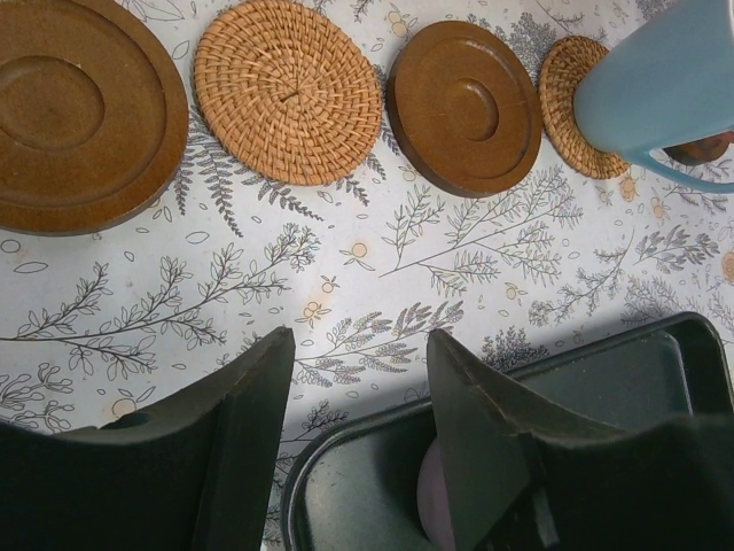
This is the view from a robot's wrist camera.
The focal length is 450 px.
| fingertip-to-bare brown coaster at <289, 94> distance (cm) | 14.4 |
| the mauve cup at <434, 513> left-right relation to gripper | right |
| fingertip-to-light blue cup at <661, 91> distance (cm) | 23.6 |
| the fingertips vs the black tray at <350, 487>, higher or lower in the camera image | higher |
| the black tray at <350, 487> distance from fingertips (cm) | 11.7 |
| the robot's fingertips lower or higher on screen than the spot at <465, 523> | higher |
